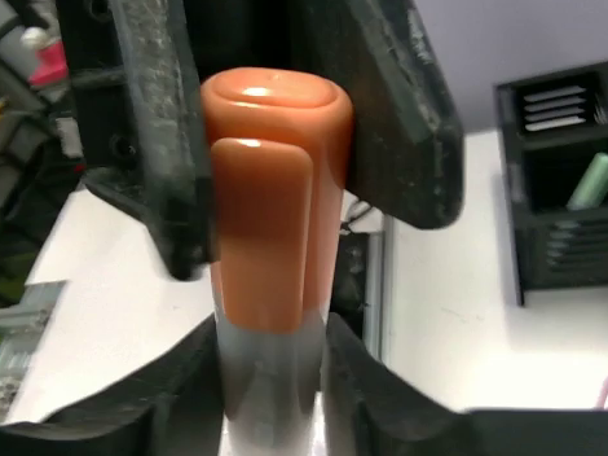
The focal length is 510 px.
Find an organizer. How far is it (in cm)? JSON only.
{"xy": [565, 115], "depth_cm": 51.7}
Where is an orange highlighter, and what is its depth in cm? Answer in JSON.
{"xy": [278, 126], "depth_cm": 7.2}
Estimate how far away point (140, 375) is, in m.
0.096
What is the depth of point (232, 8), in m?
0.120
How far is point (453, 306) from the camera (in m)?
0.530
